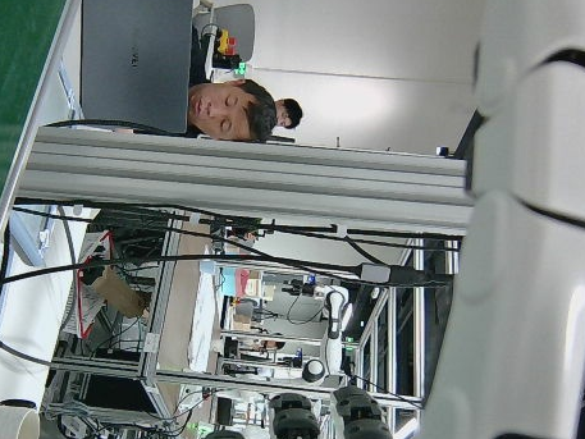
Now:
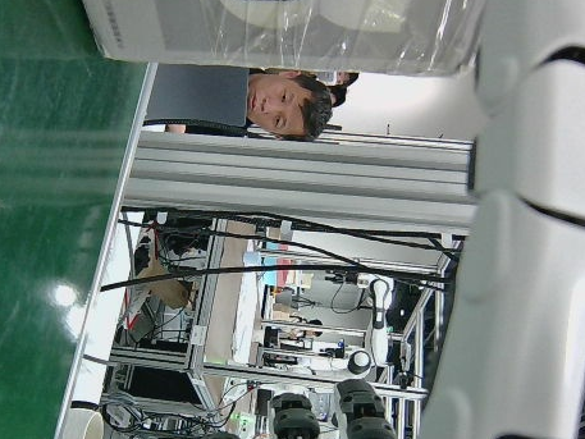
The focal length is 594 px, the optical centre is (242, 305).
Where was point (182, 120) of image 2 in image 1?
[120, 122]
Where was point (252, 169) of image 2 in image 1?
[161, 164]
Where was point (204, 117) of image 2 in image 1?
[143, 121]
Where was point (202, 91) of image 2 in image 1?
[144, 99]
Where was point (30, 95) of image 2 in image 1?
out of view
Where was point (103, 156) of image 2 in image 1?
out of view
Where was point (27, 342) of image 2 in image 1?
out of view
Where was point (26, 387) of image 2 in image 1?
out of view
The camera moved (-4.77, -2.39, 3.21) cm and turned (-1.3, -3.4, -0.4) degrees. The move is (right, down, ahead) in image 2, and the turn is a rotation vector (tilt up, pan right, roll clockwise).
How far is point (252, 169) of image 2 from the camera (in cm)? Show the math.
Match in image 1: (161, 164)
Lens distortion: small
Without the rotation = (161, 164) rotated by (1.3, 3.4, 0.4) degrees = (197, 150)
Disparity in x = 197 - 252 = -55 px
Pixels from centre = 197 - 242 = -45 px
Depth = (focal length * move right - pixels from centre * move ahead) / disparity = (594 * (-4.77) - (-45) * 3.21) / (-55) = (-2833.38 - (-144.45)) / (-55) = -2688.93 / (-55) = 48.9 cm
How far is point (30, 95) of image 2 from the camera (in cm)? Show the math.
Match in image 1: out of view, so can't triangulate
Depth ≈ 21.3 cm
